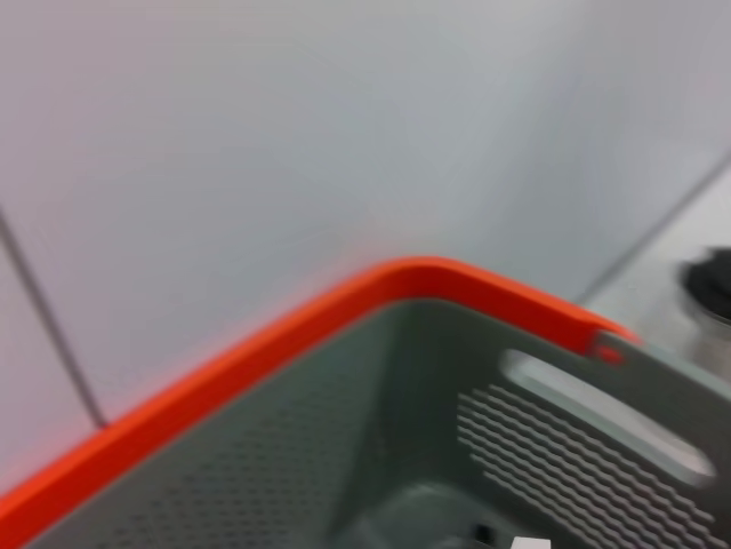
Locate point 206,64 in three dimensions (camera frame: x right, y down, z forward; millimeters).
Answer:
(-61, -86, 281)

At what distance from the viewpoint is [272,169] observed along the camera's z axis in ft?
1.063

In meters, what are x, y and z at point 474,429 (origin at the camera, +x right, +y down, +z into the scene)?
(0.074, 0.096, 0.445)

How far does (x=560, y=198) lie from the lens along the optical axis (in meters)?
0.531

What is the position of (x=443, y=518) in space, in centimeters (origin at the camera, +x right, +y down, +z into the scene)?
(5.8, 16.2, 47.3)

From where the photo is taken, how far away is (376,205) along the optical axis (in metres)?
0.384

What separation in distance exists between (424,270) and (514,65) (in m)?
0.142

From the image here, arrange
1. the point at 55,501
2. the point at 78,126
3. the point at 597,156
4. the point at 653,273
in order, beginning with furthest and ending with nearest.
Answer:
the point at 653,273
the point at 597,156
the point at 55,501
the point at 78,126

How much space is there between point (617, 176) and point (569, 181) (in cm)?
8.1

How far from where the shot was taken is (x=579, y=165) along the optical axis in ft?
1.746

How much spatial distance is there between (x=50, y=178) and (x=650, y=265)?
1.917ft

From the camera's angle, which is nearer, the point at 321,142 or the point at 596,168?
the point at 321,142

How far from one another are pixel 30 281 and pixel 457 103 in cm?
24.9

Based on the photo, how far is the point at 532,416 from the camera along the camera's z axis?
1.327 ft

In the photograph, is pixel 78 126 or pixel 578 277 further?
pixel 578 277

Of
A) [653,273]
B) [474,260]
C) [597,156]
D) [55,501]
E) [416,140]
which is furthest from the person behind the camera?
[653,273]

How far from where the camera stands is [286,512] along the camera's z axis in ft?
1.378

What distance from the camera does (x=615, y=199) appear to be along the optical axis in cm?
60.1

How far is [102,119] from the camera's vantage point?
0.260m

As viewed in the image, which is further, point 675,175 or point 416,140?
point 675,175

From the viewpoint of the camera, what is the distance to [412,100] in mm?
374

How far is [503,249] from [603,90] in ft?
0.455

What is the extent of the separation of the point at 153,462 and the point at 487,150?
267 millimetres
